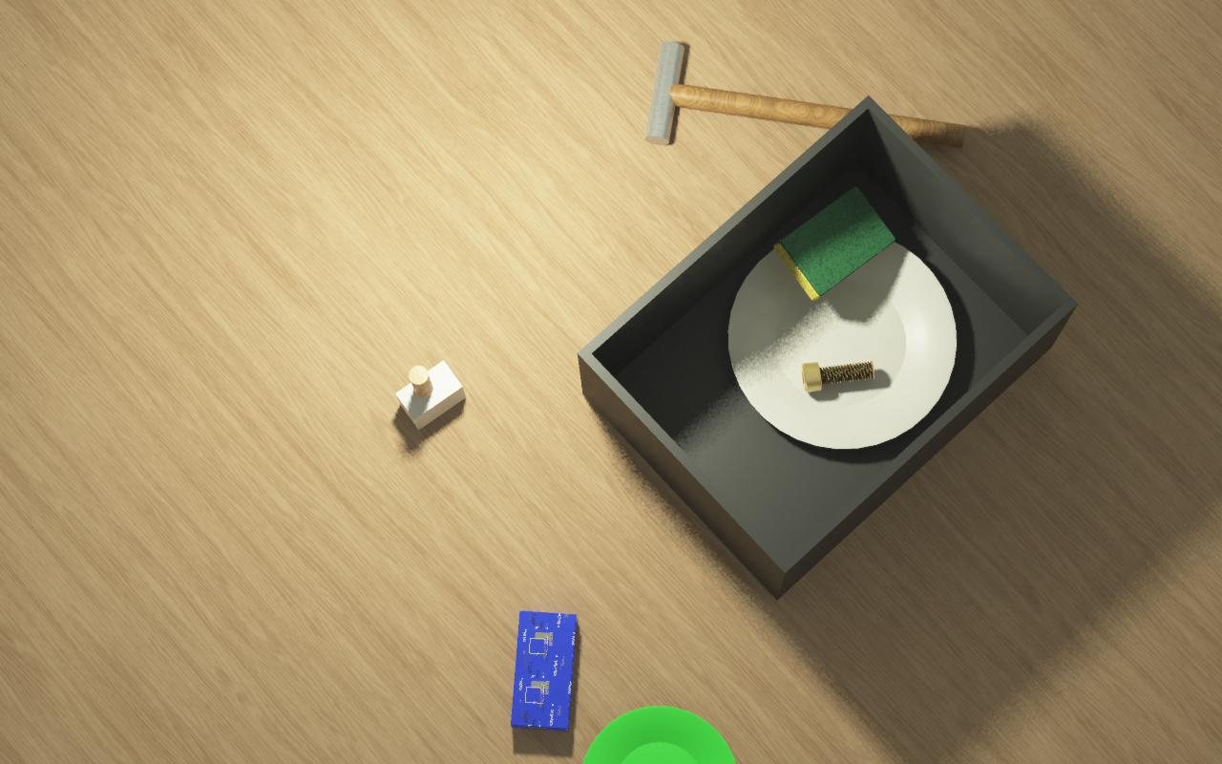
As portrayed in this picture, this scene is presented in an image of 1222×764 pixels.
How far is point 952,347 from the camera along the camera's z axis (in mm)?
2551

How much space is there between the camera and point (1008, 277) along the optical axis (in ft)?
8.167

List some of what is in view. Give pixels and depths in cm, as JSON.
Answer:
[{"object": "sponge", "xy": [834, 243], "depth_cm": 253.6}, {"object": "plate", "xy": [839, 330], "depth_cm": 257.6}]

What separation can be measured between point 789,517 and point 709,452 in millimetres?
108

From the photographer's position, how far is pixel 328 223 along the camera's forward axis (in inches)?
103.32

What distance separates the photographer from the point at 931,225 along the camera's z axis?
2.572 metres

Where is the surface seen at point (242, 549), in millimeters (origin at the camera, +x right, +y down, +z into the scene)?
(-385, 175, 2539)

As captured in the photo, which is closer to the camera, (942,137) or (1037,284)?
(1037,284)

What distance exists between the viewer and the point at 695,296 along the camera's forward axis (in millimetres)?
2557

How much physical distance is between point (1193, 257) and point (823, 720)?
0.639 m

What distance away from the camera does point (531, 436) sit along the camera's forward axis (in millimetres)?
2562

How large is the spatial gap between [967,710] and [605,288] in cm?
58.4

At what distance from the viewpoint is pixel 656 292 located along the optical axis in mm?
2421

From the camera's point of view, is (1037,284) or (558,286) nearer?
(1037,284)

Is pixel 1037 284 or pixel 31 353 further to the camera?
pixel 31 353

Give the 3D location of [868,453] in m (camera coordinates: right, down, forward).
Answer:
(0.270, 0.075, 2.547)

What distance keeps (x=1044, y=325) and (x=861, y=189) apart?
30.7cm

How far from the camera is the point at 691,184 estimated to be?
2.627 m
